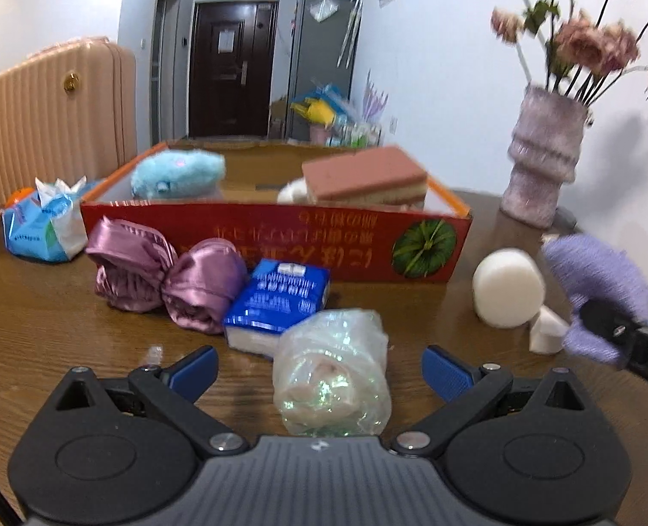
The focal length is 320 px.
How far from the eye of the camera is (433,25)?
3.639 ft

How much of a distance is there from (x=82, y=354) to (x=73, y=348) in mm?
11

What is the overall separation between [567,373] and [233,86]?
467.6cm

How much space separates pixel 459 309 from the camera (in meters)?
0.25

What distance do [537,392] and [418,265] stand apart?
19.7 cm

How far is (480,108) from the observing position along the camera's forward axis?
0.91 m

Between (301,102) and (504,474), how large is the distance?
2821 millimetres

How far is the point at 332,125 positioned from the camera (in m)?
2.10

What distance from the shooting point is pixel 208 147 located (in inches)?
15.56

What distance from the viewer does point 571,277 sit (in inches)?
5.87

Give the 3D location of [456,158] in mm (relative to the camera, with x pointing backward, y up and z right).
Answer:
(-1088, 395, 499)

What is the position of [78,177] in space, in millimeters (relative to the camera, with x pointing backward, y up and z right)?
(-328, 118, -330)

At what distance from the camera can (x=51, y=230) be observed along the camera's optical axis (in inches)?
8.86

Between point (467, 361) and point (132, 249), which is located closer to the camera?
point (132, 249)

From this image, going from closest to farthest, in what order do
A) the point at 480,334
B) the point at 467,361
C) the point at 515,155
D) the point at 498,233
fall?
the point at 467,361, the point at 480,334, the point at 498,233, the point at 515,155

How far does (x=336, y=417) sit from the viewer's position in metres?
0.11

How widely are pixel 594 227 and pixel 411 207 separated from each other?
55.4 cm

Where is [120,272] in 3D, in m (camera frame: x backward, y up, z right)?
(-0.189, -0.006, -0.140)

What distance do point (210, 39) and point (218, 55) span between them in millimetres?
278

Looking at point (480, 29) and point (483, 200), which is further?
point (480, 29)

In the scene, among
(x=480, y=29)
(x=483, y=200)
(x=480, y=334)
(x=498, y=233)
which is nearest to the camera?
(x=480, y=334)

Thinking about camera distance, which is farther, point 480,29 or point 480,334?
point 480,29

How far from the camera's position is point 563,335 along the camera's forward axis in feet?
0.66
